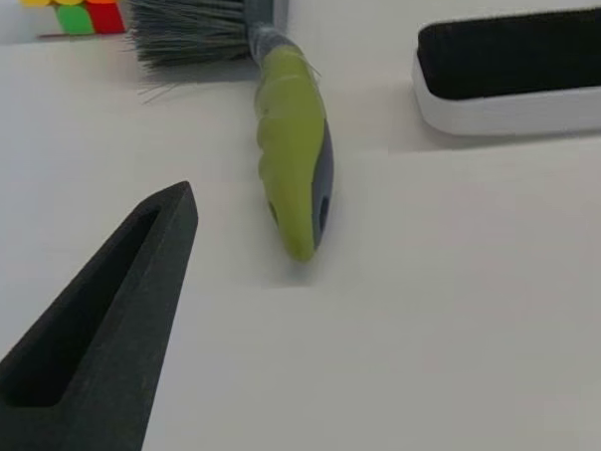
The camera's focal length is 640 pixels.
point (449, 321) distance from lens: 21.0 cm
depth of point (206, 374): 20.9 cm
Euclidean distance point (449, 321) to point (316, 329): 4.4 cm
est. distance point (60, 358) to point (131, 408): 1.2 cm
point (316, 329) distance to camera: 21.6 cm
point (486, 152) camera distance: 27.3 cm
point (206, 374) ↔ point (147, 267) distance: 11.7 cm
